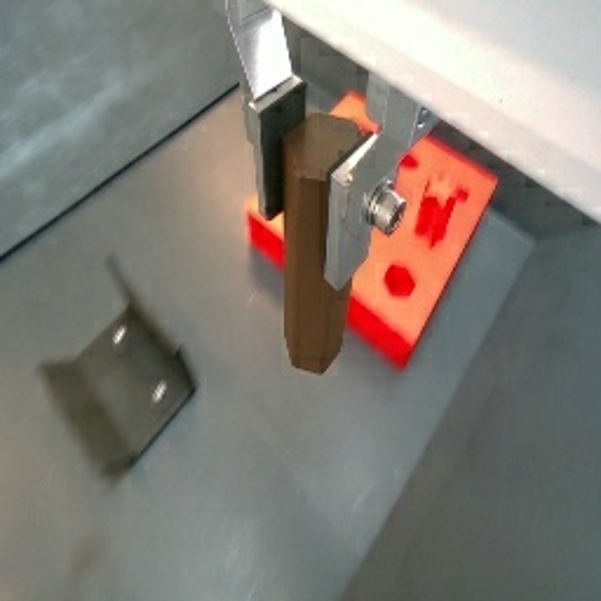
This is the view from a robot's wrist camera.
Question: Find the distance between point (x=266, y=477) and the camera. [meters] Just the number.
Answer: 0.360

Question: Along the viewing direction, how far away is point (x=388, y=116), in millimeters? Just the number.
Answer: 99

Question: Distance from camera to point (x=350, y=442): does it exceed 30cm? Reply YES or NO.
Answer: YES

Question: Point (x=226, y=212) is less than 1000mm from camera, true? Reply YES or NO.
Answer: YES

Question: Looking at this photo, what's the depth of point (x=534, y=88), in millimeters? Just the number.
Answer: 60

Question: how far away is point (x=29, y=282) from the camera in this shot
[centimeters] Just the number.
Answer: 45.5

